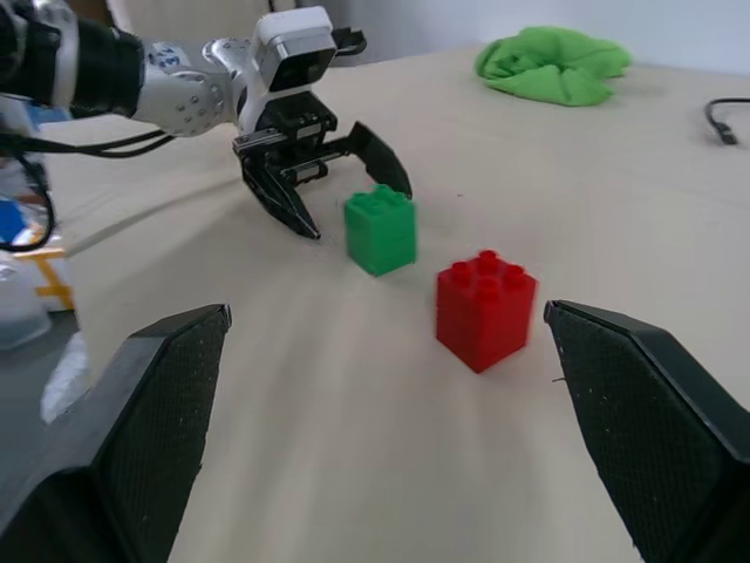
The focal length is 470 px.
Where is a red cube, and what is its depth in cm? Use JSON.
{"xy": [485, 293], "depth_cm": 18.3}
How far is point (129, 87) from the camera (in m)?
0.30
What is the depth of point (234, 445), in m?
0.18
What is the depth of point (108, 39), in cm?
29.1
